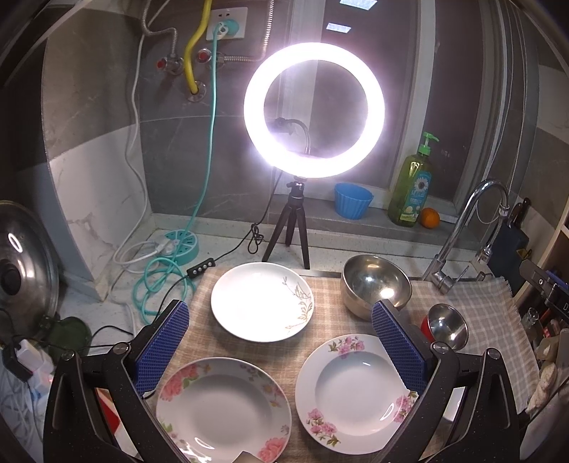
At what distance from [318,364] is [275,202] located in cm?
43.8

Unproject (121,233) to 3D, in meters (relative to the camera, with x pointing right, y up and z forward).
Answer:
(-0.405, -0.003, 0.437)

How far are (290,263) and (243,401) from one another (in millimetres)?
353

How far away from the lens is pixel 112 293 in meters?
0.375

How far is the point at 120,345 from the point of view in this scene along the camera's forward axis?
6.0cm

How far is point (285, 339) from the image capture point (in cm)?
33.5

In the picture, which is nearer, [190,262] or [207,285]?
[207,285]

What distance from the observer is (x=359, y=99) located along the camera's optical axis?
50.8cm

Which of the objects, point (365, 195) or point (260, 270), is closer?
point (260, 270)

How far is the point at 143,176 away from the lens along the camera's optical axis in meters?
0.508

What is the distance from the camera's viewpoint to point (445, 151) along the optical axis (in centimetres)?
57.6

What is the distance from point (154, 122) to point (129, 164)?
4.85 inches

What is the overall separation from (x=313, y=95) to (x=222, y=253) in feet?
1.587

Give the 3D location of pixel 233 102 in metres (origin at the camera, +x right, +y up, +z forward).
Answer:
(-0.110, 0.285, 0.417)

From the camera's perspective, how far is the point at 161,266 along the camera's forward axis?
0.462 m

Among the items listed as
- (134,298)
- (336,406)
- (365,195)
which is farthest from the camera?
(365,195)

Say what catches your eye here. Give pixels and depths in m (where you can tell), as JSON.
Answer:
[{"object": "checked cloth", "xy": [328, 303], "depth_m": 0.409}, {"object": "tabletop", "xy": [356, 253]}, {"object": "small tripod", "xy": [290, 224], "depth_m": 0.522}]

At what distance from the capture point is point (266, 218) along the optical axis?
580 mm
